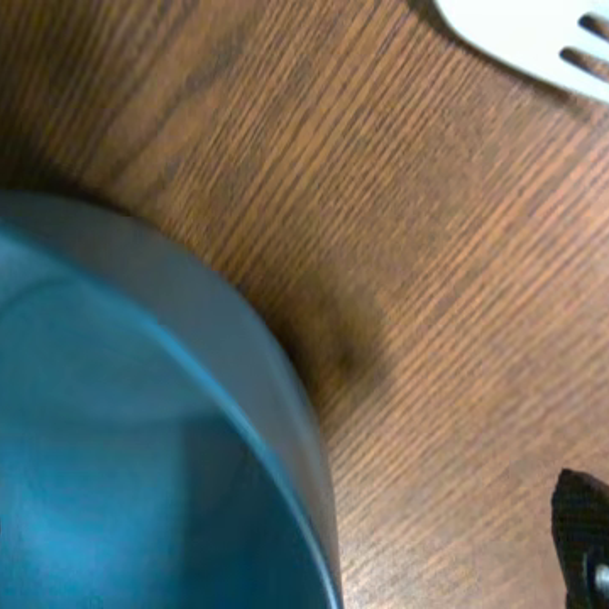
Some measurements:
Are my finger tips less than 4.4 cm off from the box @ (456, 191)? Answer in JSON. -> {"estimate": null}
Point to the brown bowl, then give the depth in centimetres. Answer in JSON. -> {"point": null, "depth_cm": null}
